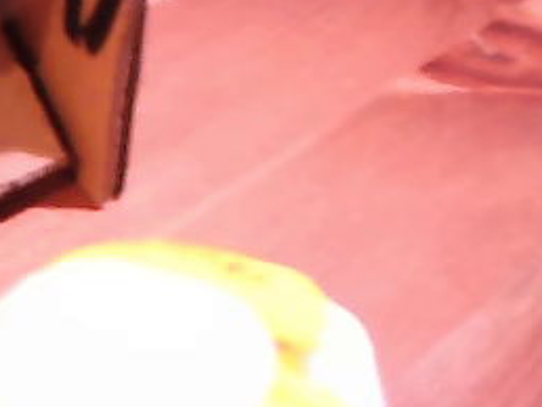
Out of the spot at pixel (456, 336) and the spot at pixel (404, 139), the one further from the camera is the spot at pixel (404, 139).
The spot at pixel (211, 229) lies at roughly 0.168 m from the camera.
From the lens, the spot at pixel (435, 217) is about 0.183 m away.
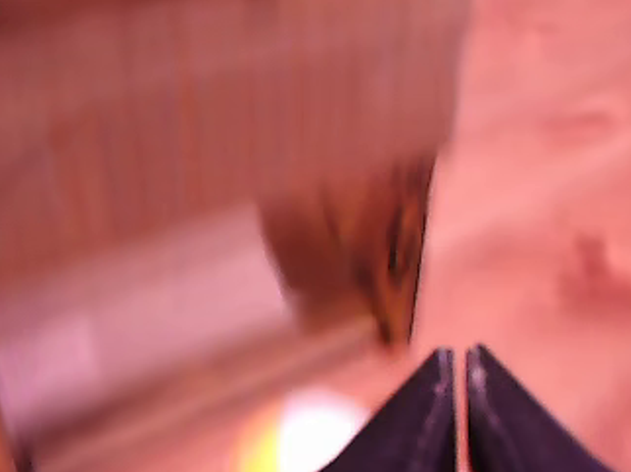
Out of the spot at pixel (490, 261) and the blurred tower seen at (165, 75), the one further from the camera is the spot at pixel (490, 261).
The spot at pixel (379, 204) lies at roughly 0.331 m from the camera.
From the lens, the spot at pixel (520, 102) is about 0.488 m away.
